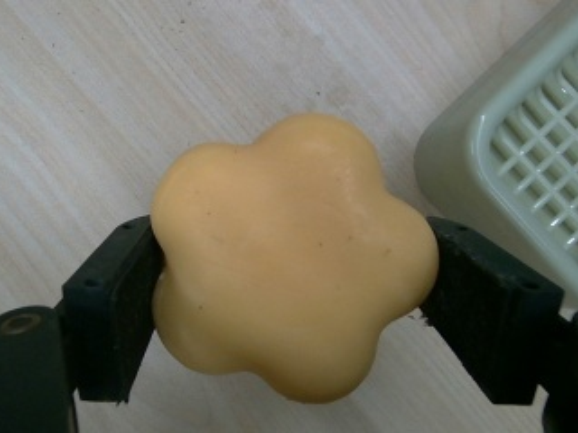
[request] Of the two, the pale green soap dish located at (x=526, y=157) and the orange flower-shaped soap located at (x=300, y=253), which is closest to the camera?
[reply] the orange flower-shaped soap
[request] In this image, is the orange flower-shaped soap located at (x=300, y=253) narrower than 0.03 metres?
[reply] no
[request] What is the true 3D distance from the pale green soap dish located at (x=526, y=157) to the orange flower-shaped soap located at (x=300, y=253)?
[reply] 0.109 metres
